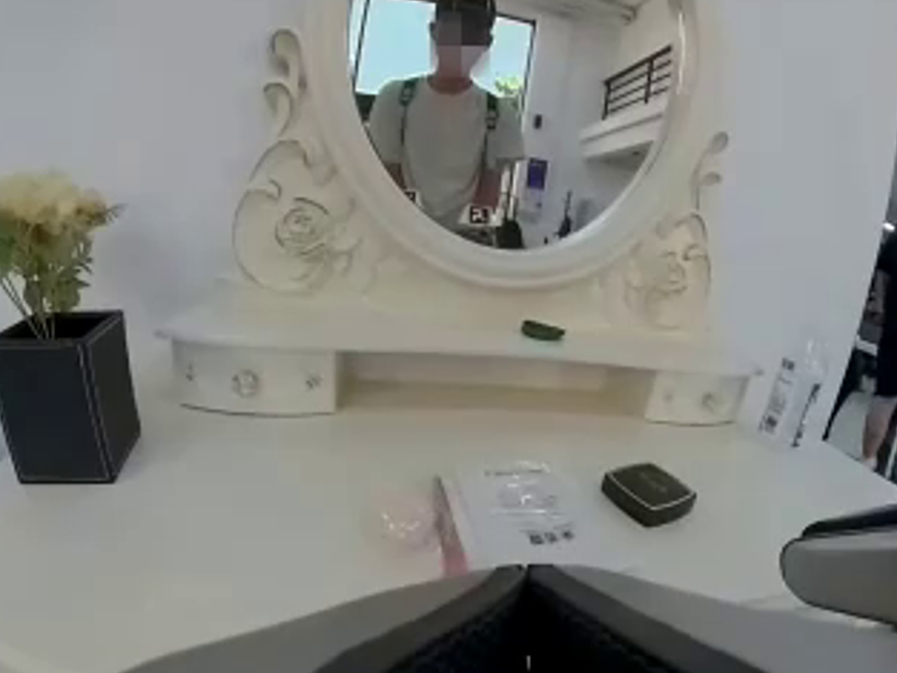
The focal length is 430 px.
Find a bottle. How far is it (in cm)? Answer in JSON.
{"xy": [803, 370], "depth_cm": 48.8}
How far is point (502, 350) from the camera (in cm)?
46.4
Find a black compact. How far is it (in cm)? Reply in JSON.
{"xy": [651, 494], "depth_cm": 35.9}
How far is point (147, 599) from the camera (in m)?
0.189
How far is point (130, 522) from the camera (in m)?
0.235
